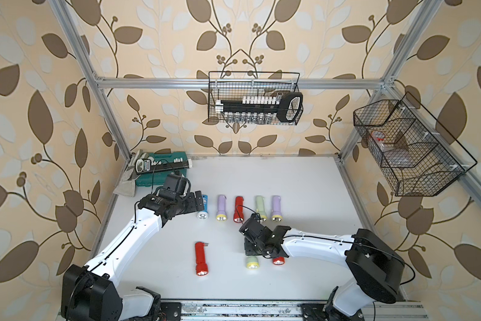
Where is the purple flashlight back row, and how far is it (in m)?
(221, 216), 0.968 m
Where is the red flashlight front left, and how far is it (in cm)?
(202, 268), 82.4 cm
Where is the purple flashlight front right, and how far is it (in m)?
(276, 216), 0.961 m
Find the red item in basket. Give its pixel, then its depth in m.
(379, 137), 0.816 m
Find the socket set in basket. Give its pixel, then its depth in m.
(287, 107), 0.848 m
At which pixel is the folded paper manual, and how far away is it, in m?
(127, 187), 1.093 m
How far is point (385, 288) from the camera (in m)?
0.434
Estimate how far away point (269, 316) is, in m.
0.765
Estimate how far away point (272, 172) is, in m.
1.224
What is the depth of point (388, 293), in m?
0.434
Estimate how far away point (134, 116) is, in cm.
108.0
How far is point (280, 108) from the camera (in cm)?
84.3
